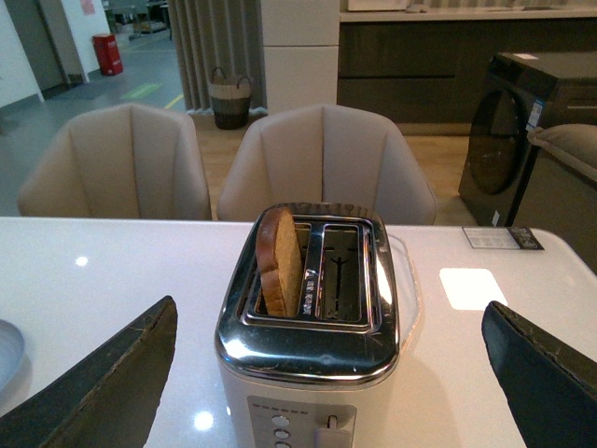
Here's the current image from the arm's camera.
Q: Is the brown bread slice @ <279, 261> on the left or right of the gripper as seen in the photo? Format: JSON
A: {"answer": "left"}
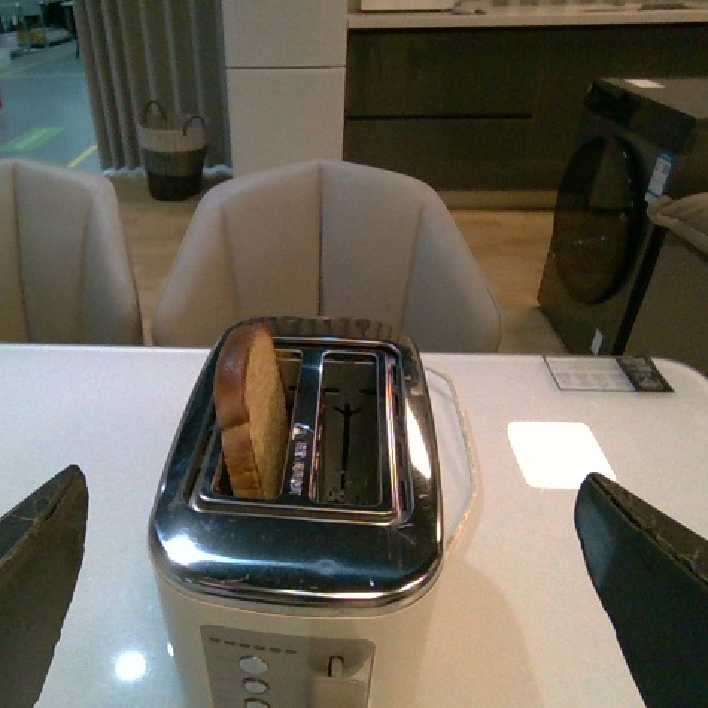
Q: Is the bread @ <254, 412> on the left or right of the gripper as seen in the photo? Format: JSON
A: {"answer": "left"}
